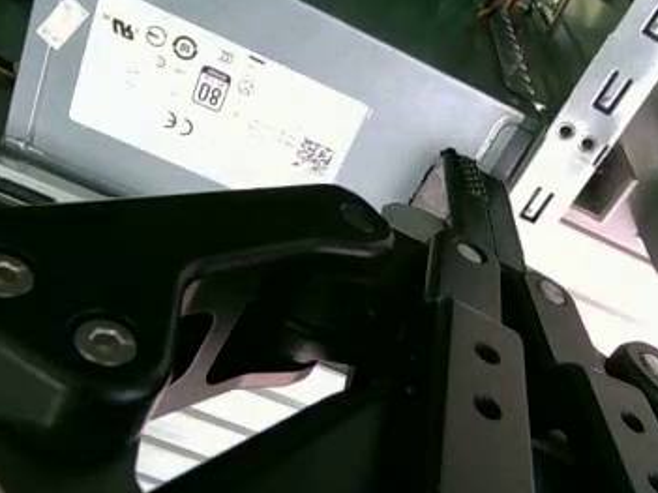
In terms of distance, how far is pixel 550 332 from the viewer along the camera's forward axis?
109 mm

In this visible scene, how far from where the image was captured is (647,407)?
9.5cm

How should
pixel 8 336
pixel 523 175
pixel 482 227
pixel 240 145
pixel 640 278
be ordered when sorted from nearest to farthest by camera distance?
pixel 8 336 < pixel 482 227 < pixel 523 175 < pixel 240 145 < pixel 640 278

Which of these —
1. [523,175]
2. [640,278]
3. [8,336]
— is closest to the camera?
[8,336]

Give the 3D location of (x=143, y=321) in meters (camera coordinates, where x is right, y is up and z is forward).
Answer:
(-0.019, -0.008, 0.080)

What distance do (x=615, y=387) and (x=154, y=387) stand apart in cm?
6.0

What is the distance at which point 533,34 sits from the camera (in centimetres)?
27.5

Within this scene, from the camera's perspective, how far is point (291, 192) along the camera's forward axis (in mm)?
114

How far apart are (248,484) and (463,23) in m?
0.217

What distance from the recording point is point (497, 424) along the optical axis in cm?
8.0

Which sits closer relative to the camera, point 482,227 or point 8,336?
point 8,336

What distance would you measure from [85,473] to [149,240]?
0.029 m

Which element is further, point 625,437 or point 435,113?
point 435,113

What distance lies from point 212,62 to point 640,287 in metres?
0.303

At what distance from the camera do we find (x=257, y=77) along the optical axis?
8.24 inches

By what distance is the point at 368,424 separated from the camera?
8.4cm

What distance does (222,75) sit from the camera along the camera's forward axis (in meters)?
0.210

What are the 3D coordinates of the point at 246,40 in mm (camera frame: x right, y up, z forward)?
(-22, 56, 204)

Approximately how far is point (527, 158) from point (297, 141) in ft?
0.218

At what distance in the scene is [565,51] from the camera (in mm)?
258

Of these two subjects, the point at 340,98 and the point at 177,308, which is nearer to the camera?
the point at 177,308

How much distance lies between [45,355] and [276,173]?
6.12 inches

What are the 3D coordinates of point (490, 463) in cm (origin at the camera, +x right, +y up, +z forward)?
(1.6, -2.2, 7.3)
